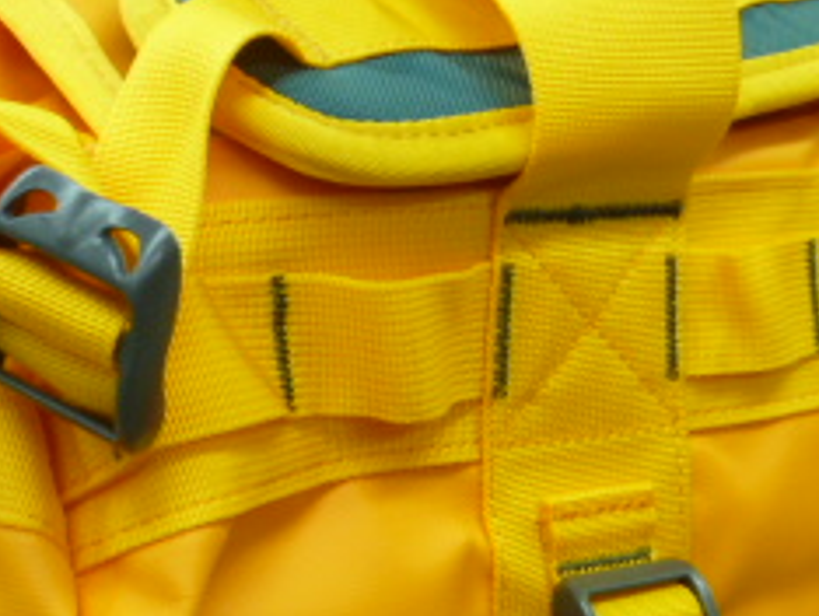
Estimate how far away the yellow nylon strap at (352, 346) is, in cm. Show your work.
Edges: (214, 306), (491, 294)
True size ≈ 7.4 cm
Size in pixels = √((491 - 214)² + (306 - 294)²) = 277 px
Focal length ≈ 1620 px
Distance from the camera = focal length × true size / size in pixels = 1620 × 7.4 / 277 = 43.3 cm
